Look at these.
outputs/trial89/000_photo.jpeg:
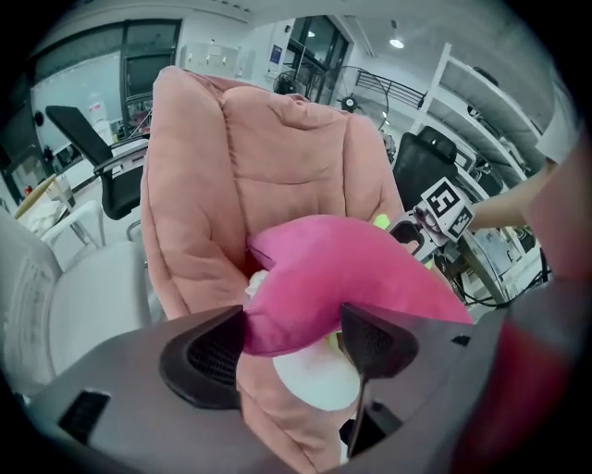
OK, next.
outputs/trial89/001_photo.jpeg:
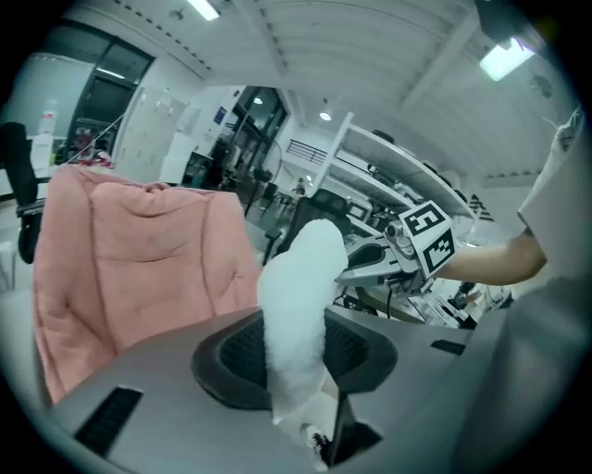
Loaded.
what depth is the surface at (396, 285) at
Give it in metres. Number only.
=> 0.203
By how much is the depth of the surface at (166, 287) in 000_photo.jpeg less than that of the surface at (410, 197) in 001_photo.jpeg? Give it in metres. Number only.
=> 1.182
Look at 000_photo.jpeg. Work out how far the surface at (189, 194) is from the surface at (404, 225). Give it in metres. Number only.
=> 0.393
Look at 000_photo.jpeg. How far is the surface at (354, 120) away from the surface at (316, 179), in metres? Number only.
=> 0.257
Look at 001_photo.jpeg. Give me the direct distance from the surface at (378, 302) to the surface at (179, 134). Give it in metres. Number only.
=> 3.719
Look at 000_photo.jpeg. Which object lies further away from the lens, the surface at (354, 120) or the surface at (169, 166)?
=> surface at (354, 120)
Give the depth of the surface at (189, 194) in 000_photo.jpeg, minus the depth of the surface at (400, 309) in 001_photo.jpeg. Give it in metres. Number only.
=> -0.570
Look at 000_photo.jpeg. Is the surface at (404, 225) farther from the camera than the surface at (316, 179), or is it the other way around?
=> surface at (316, 179)
